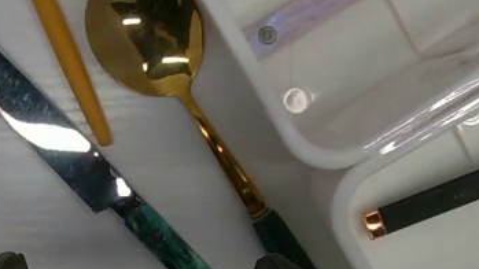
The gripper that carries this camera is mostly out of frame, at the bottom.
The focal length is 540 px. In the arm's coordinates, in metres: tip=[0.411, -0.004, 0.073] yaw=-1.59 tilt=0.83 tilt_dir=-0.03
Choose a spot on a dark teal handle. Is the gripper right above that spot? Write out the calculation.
Dark teal handle: at (277, 240)
Spot straight below the gripper: (144, 238)
Gap right in the image ≈ 0.050 m
Gap up in the image ≈ -0.001 m
Image right, in the arm's axes = (cos(yaw), sin(yaw)) = (cos(-1.59), sin(-1.59)) = (-0.019, -1.000)
Image up, in the arm's axes = (-sin(yaw), cos(yaw)) = (1.000, -0.019)
Move = gap right × image right + gap up × image up = 0.050 × (-0.019, -1.000) + (-0.001) × (1.000, -0.019) = (-0.002, -0.050) m
Target = tip + move = (0.411, -0.004) + (-0.002, -0.050) = (0.409, -0.054) m
Distance to move = √((-0.002)² + (-0.050)²) = 0.050 m
Lined up (within 0.02 m)? 0.050 ≥ 0.02, so no
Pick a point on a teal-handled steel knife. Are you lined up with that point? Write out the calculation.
Teal-handled steel knife: at (28, 110)
Spot straight below the gripper: (144, 238)
Gap right in the image ≈ -0.043 m
Gap up in the image ≈ 0.048 m
Image right, in the arm's axes = (cos(yaw), sin(yaw)) = (cos(-1.59), sin(-1.59)) = (-0.019, -1.000)
Image up, in the arm's axes = (-sin(yaw), cos(yaw)) = (1.000, -0.019)
Move = gap right × image right + gap up × image up = -0.043 × (-0.019, -1.000) + 0.048 × (1.000, -0.019) = (0.049, 0.042) m
Target = tip + move = (0.411, -0.004) + (0.049, 0.042) = (0.460, 0.038) m
Distance to move = √(0.049² + 0.042²) = 0.065 m
Lined up (within 0.02 m)? 0.065 ≥ 0.02, so no
